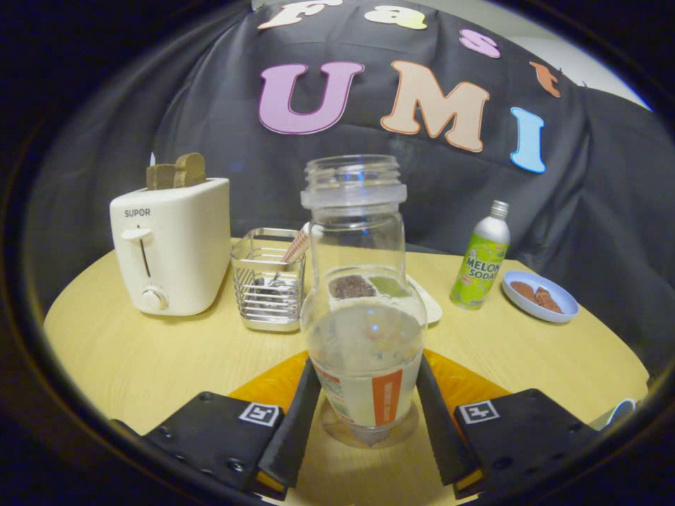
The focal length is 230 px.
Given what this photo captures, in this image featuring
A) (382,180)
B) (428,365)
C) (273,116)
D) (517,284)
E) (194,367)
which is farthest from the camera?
(273,116)

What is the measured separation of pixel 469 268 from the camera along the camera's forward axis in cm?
29.1

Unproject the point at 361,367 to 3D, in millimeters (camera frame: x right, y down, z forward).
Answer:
(8, 55, 86)

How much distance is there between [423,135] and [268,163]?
17.10 inches

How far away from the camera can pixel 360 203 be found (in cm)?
7.9

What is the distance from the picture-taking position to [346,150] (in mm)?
553

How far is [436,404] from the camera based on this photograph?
0.236ft

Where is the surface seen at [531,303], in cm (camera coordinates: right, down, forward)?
(31.9, 9.5, 27.3)

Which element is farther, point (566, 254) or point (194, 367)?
point (566, 254)

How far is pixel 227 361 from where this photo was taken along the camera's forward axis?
18.6 centimetres

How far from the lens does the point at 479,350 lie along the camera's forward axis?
21.2 cm

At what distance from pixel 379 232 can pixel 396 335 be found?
0.049m

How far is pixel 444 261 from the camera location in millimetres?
491

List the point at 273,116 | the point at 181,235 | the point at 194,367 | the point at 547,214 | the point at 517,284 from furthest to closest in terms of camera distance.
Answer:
the point at 547,214, the point at 273,116, the point at 517,284, the point at 181,235, the point at 194,367

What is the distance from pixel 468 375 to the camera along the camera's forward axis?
89mm

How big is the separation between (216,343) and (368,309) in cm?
20.5

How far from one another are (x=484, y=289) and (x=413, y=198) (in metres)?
0.404

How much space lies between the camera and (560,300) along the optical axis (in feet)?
0.996

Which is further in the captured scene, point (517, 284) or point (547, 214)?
point (547, 214)

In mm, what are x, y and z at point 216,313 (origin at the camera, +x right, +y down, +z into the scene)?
(-158, 85, 257)

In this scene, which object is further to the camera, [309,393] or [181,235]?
[181,235]

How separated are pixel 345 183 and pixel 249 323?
0.217 m

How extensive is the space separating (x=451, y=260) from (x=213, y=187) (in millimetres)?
513
